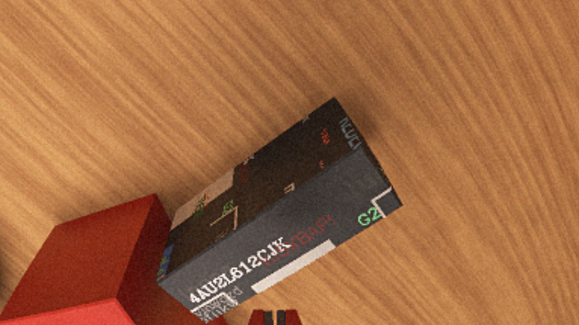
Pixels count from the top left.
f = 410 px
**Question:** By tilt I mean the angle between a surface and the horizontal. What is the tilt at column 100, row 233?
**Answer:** 90 degrees

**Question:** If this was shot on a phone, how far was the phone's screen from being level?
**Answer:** 26 degrees

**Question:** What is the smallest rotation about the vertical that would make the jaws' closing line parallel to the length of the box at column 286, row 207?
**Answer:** 37 degrees

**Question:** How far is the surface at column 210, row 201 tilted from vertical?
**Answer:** 0 degrees

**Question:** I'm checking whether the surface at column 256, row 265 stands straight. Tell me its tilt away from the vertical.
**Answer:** 90 degrees

